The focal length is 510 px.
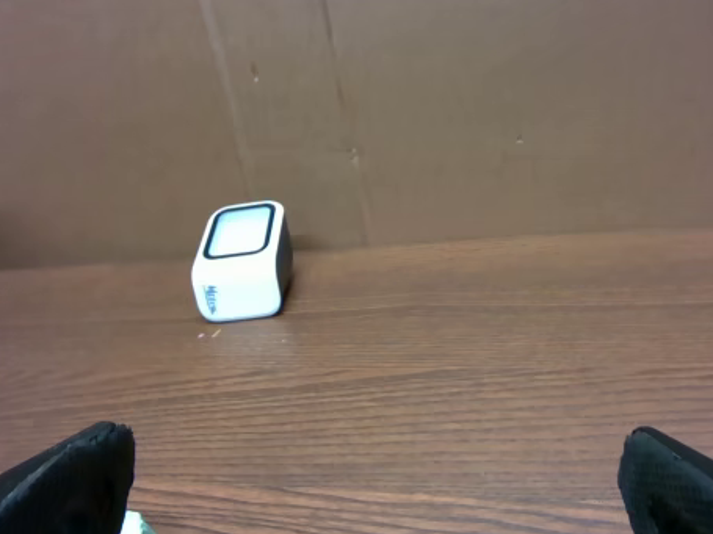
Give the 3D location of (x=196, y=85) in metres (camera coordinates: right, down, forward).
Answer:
(-0.195, -0.222, 0.628)

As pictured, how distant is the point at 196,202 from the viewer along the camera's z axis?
705 mm

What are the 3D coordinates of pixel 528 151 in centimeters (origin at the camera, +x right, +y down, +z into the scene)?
(19.5, -13.1, 56.4)

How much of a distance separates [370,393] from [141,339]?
0.278m

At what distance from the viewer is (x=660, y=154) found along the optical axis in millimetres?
533

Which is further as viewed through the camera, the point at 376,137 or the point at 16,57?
the point at 16,57

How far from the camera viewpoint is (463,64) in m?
0.541

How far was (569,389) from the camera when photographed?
14.25 inches

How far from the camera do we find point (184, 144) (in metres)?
0.669

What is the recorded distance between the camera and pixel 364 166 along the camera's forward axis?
2.030 ft

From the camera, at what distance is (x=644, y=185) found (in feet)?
1.808

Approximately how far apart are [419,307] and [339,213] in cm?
20.6

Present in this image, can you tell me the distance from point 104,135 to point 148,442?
47.1cm

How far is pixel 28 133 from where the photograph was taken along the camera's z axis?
0.729 m

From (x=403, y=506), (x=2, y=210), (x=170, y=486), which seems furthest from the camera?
(x=2, y=210)

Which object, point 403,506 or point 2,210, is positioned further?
point 2,210

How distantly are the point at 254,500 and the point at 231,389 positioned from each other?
0.127 metres

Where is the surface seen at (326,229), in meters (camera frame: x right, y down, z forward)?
(-0.038, -0.049, 0.669)

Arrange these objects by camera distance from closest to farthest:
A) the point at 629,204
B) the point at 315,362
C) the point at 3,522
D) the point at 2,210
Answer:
the point at 3,522, the point at 315,362, the point at 629,204, the point at 2,210

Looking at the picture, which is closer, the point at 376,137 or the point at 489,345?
the point at 489,345

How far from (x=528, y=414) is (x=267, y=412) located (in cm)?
19.6

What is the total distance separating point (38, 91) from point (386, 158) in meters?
0.480

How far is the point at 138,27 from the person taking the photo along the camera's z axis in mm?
614
